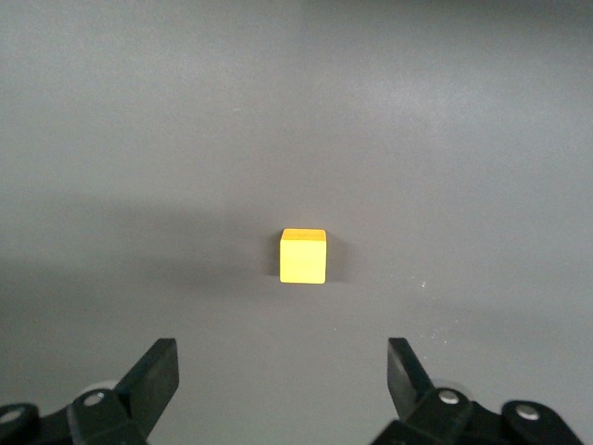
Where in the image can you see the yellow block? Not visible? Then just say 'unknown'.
(303,256)
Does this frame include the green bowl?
no
